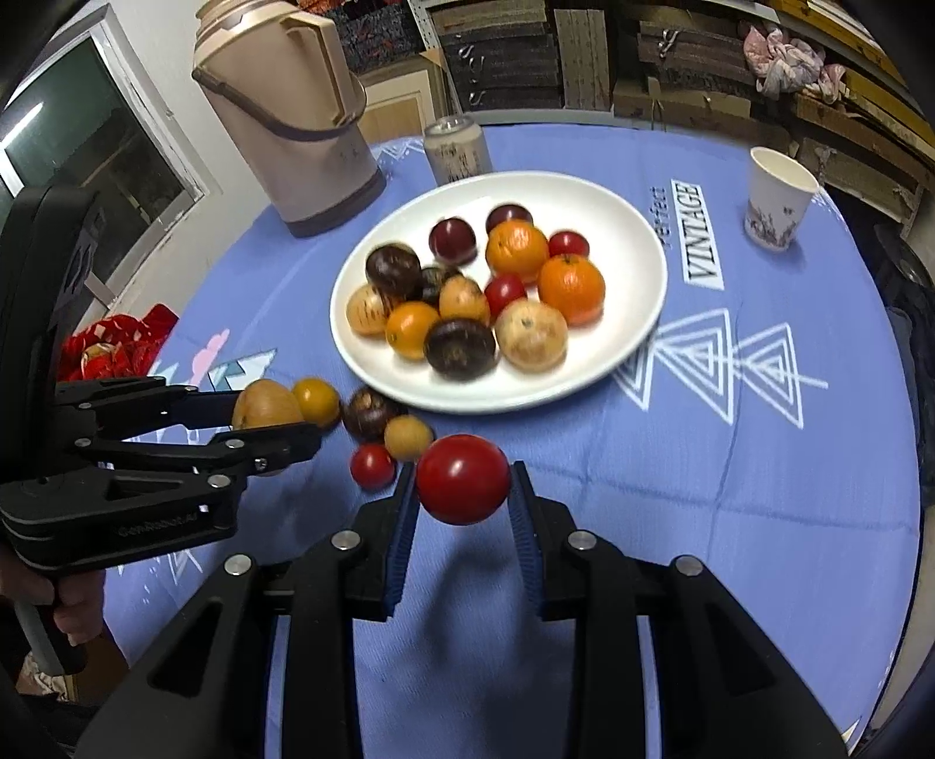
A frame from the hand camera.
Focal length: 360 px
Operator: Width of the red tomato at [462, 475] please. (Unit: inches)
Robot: 1.1
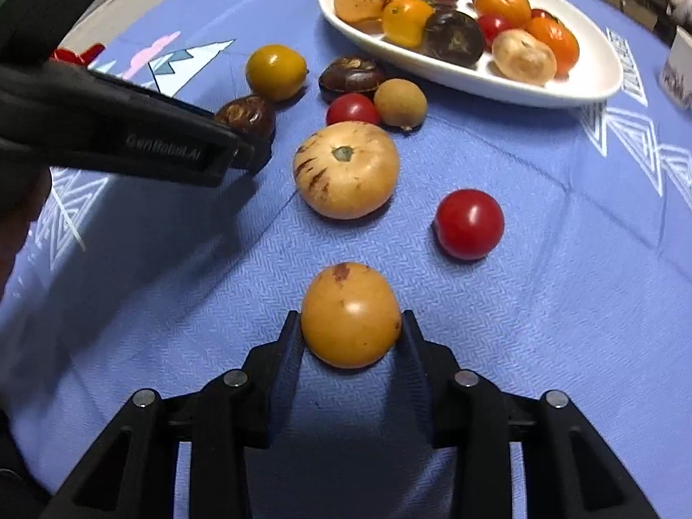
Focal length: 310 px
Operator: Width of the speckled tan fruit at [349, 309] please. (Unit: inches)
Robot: 1.4
